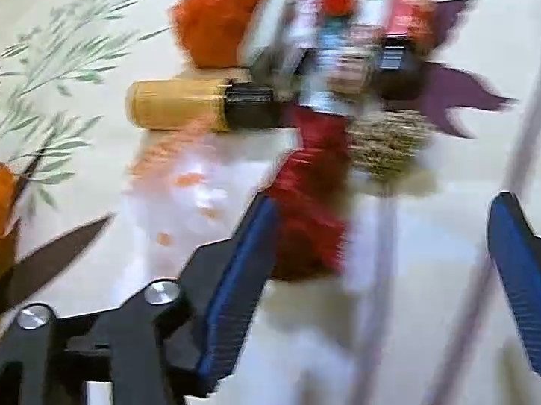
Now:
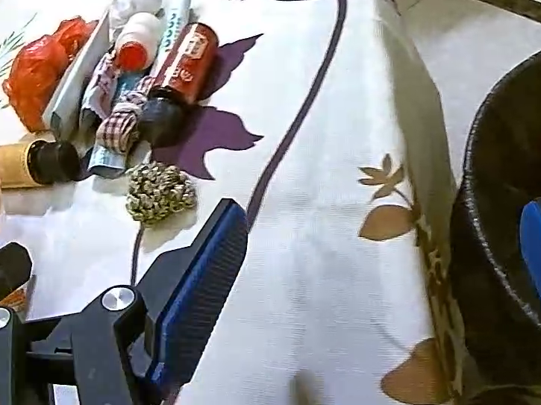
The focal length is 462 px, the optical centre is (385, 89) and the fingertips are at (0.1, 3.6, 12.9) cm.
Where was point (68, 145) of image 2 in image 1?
[268, 88]
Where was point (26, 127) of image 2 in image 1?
[193, 61]
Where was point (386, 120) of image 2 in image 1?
out of view
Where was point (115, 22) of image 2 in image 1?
out of view
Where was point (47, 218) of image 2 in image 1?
[243, 168]
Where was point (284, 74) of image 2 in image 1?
[514, 40]
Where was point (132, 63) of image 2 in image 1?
[334, 7]
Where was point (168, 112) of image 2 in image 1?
[407, 63]
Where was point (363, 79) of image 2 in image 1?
out of view
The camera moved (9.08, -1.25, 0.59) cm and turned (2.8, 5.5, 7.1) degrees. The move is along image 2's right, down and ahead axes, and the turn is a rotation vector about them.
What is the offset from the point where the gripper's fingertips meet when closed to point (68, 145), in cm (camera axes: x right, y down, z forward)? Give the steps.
Same point in image 1: (268, 88)
Lens distortion: too large to triangulate
Estimated depth ≈ 19.0 cm
Right of the camera ≈ -15.9 cm
Down from the camera ≈ 2.8 cm
From the fingertips = (right, down, depth) − fingertips = (-15.9, 2.8, 19.0) − (0.1, 3.6, 12.9) = (-16.0, -0.8, 6.1) cm
Between the fingers? no
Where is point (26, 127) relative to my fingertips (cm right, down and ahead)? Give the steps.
Same point in image 1: (193, 61)
Lens distortion: too large to triangulate
Estimated depth ≈ 21.4 cm
Right of the camera ≈ -21.5 cm
Down from the camera ≈ 2.3 cm
From the fingertips = (right, down, depth) − fingertips = (-21.5, 2.3, 21.4) − (0.1, 3.6, 12.9) = (-21.6, -1.3, 8.5) cm
Between the fingers? no
